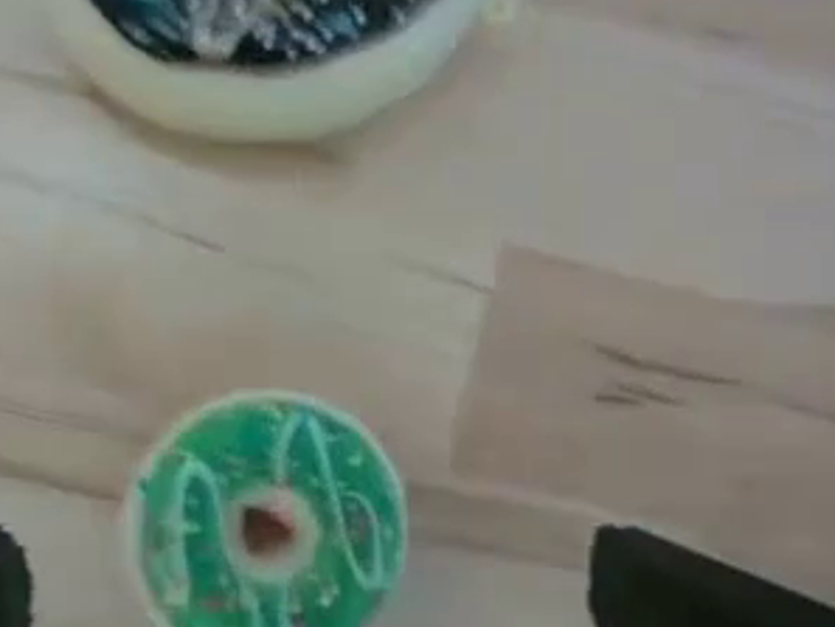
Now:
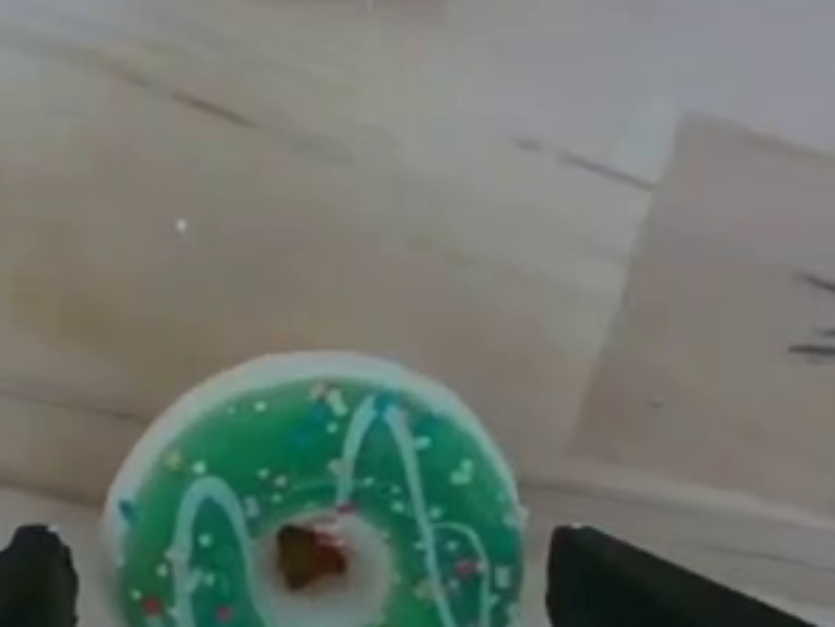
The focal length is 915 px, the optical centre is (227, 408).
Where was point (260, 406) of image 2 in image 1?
[225, 416]
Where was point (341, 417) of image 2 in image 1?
[278, 422]
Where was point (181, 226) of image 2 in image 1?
[181, 314]
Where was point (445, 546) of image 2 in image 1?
[348, 508]
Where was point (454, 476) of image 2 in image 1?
[350, 460]
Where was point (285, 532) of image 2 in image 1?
[249, 511]
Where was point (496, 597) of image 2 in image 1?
[385, 545]
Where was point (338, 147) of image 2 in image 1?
[282, 265]
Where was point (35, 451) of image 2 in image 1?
[81, 464]
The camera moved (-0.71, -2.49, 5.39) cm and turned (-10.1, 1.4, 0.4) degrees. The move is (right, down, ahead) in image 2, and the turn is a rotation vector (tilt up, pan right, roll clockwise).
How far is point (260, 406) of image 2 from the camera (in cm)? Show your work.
Same point in image 1: (225, 416)
Lens distortion: small
Without the rotation = (225, 416) rotated by (10.1, -1.4, -0.4) degrees = (202, 253)
Disparity in y = 253 - 406 = -153 px
Pixels from centre = 253 - 408 = -155 px
Depth = (focal length · move down - pixels from centre · move ahead) / disparity = (915 · (-2.49) - (-155) · 5.39) / (-153) = (-2278.35 - (-835.45)) / (-153) = -1442.9 / (-153) = 9.4 cm
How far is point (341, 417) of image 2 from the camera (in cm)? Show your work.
Same point in image 1: (278, 422)
Lens distortion: small
Without the rotation = (278, 422) rotated by (10.1, -1.4, -0.4) degrees = (256, 259)
Disparity in y = 259 - 417 = -158 px
Pixels from centre = 259 - 408 = -149 px
Depth = (focal length · move down - pixels from centre · move ahead) / disparity = (915 · (-2.49) - (-149) · 5.39) / (-158) = (-2278.35 - (-803.11)) / (-158) = -1475.24 / (-158) = 9.3 cm
